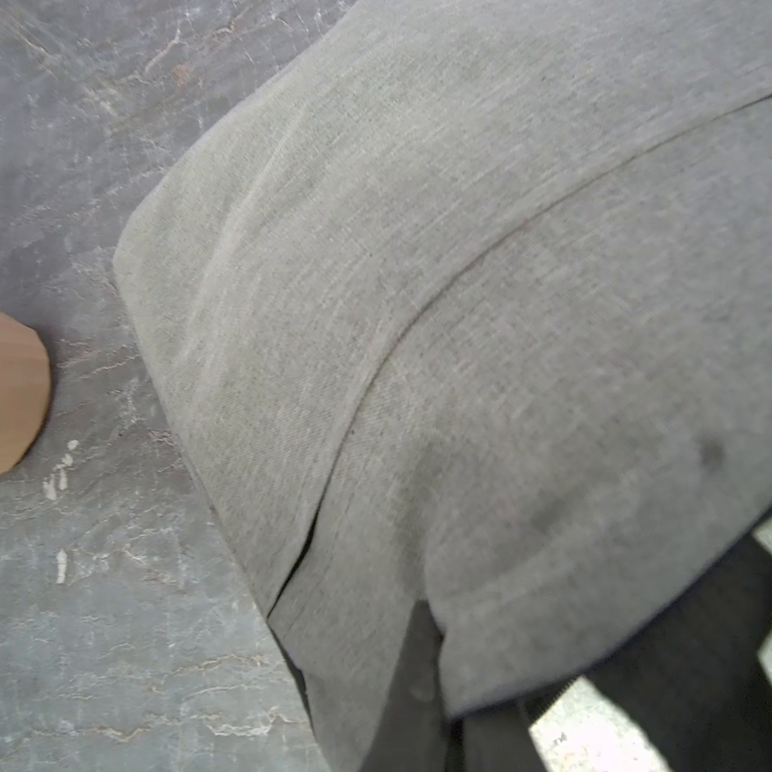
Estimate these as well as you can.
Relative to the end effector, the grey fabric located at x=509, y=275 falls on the right.
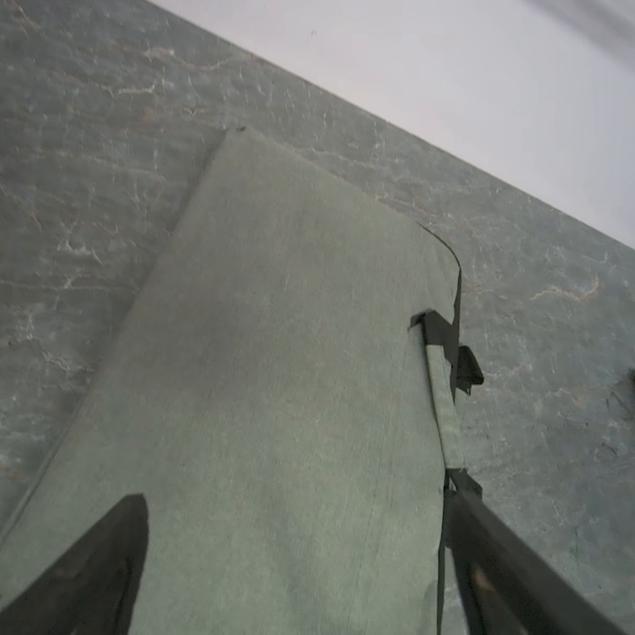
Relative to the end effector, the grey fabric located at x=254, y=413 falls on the left.
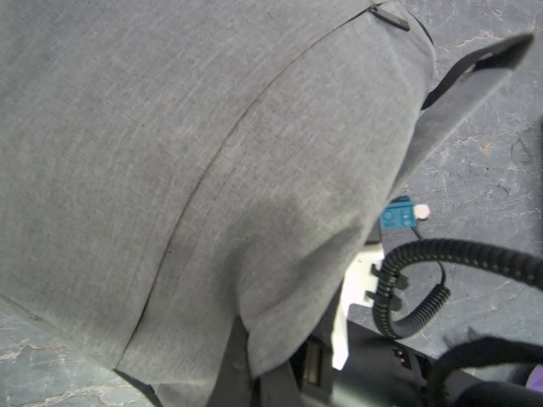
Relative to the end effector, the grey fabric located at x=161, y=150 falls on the left.
